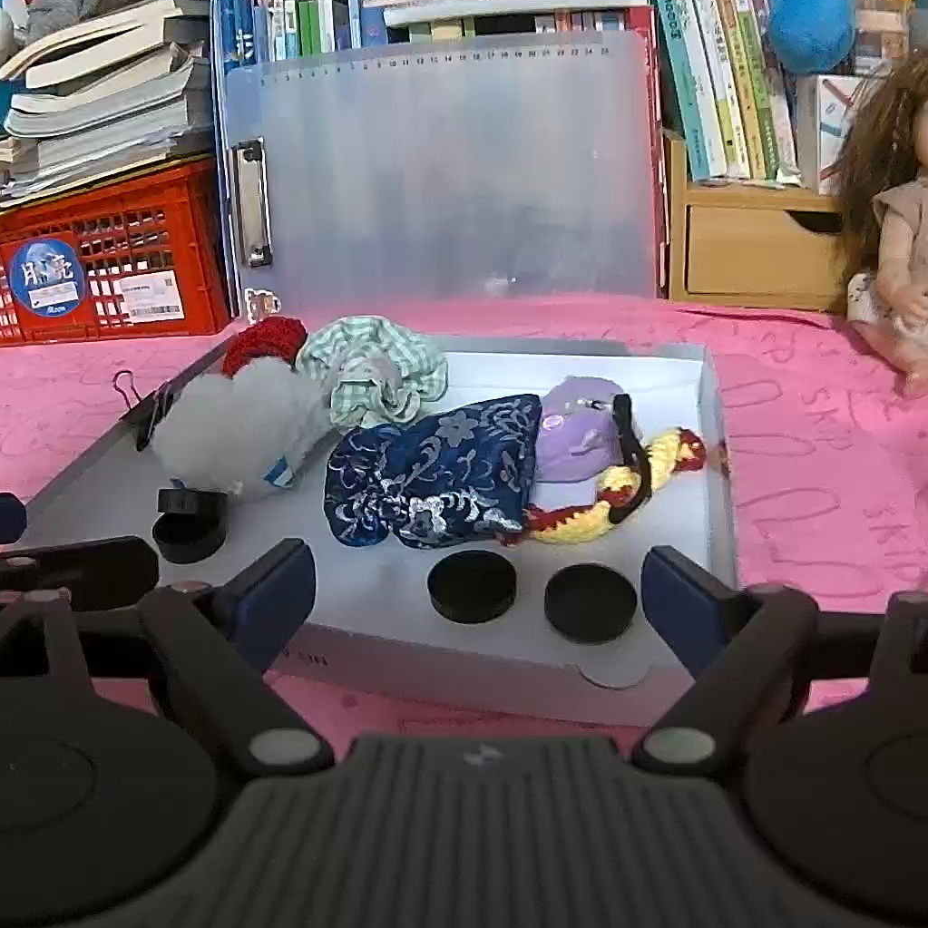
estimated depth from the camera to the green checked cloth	34 cm.
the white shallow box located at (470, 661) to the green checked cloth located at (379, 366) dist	19 cm.
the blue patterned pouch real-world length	9 cm.
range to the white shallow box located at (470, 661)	19 cm.
